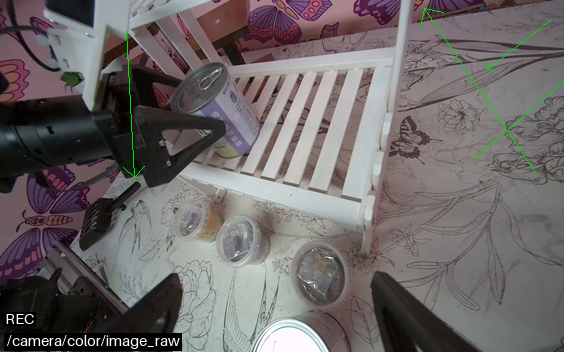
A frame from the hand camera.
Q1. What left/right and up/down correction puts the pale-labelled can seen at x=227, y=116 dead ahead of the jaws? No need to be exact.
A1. To aim the arm at the pale-labelled can seen at x=227, y=116, jog it 6 cm to the left and 4 cm up.

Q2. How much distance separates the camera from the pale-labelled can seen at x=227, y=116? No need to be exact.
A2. The depth of the pale-labelled can seen at x=227, y=116 is 22 cm.

